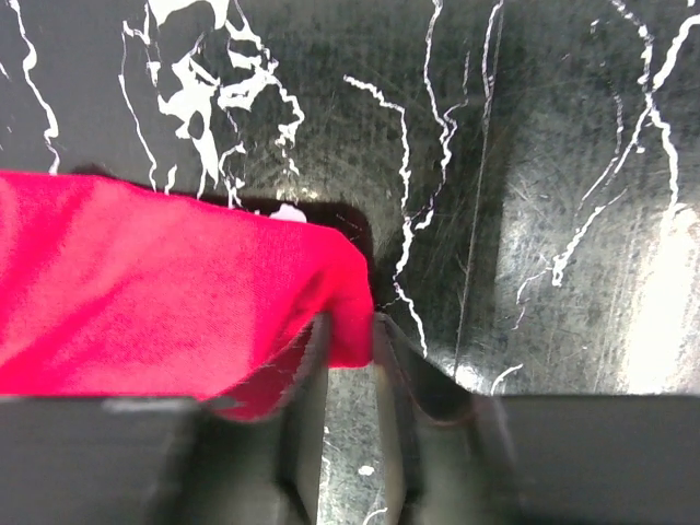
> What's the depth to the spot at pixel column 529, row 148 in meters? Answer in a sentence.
The spot at pixel column 529, row 148 is at a depth of 0.127 m.
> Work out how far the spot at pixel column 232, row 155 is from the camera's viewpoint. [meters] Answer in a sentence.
Relative to the camera, the spot at pixel column 232, row 155 sits at a depth of 0.146 m.
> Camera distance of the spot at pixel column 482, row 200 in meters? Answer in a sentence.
The spot at pixel column 482, row 200 is at a depth of 0.134 m.
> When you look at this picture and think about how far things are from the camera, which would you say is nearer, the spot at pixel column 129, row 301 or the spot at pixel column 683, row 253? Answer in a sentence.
In this photo, of the spot at pixel column 129, row 301 and the spot at pixel column 683, row 253, the one closer to the camera is the spot at pixel column 683, row 253.
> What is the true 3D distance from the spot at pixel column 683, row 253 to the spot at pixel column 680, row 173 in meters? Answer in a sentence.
Measured in 3D, the distance from the spot at pixel column 683, row 253 to the spot at pixel column 680, row 173 is 0.024 m.
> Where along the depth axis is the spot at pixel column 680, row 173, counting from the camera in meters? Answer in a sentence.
The camera is separated from the spot at pixel column 680, row 173 by 0.121 m.
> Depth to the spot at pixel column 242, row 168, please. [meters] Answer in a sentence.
The distance between the camera and the spot at pixel column 242, row 168 comes out to 0.147 m.
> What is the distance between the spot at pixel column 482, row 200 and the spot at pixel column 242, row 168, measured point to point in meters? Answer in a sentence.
The direct distance between the spot at pixel column 482, row 200 and the spot at pixel column 242, row 168 works out to 0.081 m.
